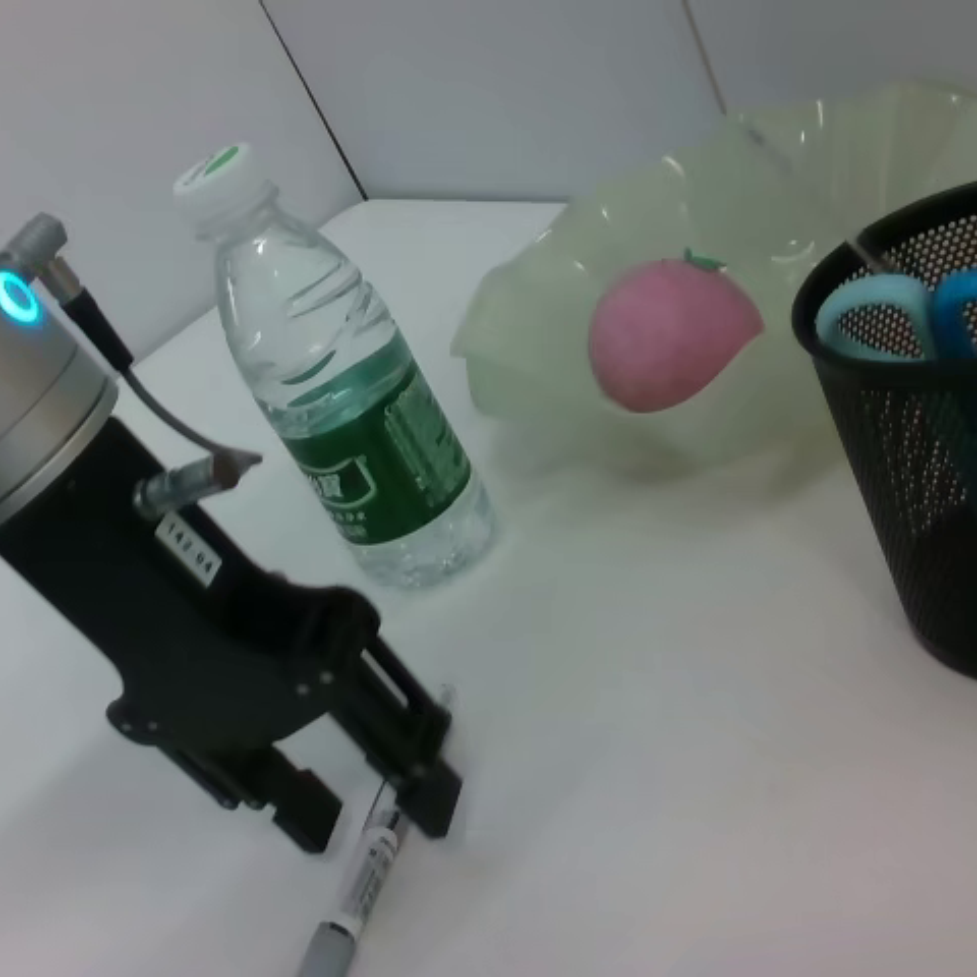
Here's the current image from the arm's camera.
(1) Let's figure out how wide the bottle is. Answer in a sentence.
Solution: To grasp the bottle, the gripper must open about 0.058 metres.
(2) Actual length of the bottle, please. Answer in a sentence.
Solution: Physically, the bottle is about 0.181 metres in length.
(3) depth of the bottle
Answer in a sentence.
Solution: The depth of the bottle is 0.435 metres.
